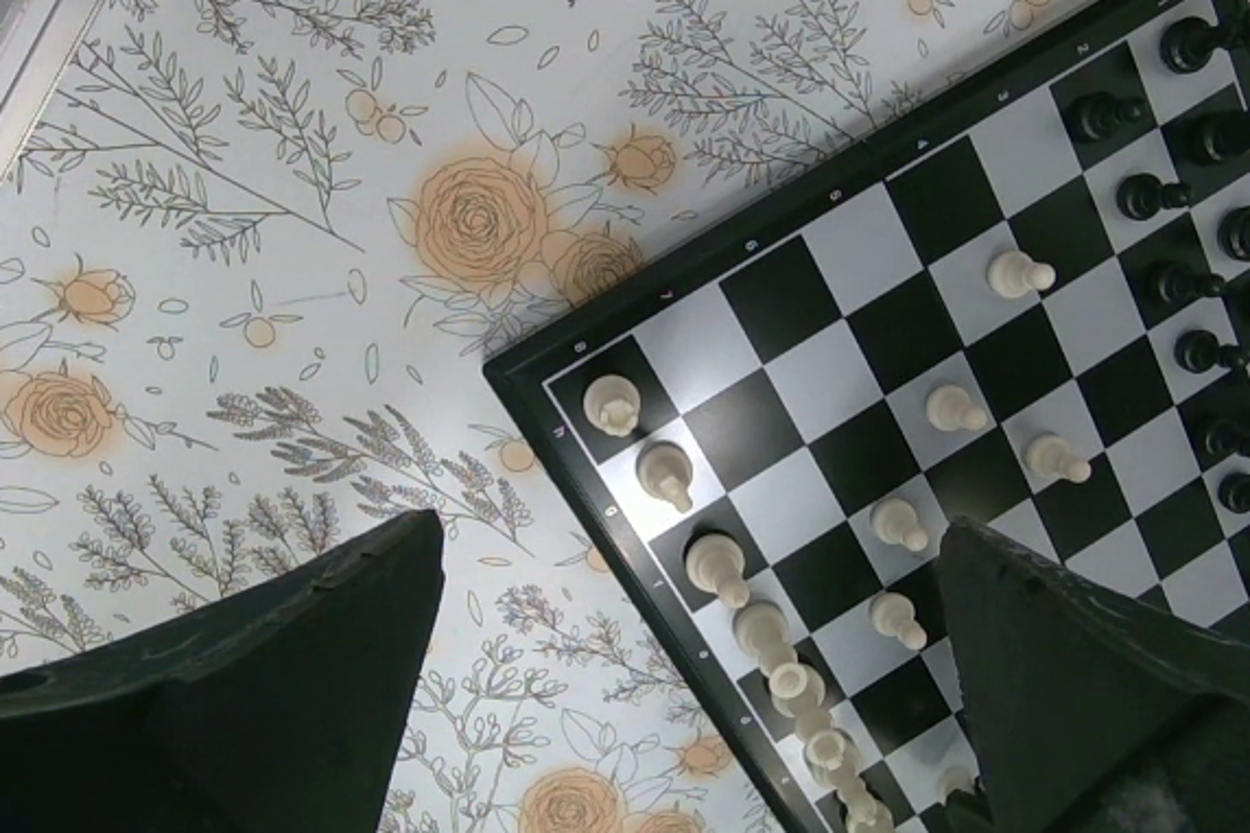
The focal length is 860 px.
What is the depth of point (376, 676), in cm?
11.9
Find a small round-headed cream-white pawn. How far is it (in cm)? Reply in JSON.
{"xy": [951, 412], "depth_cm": 29.2}
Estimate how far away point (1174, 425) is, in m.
0.31
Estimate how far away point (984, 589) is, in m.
0.12
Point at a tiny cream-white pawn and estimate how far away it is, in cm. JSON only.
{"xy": [1015, 276], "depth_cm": 28.1}
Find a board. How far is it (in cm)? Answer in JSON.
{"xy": [787, 342], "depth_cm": 28.0}
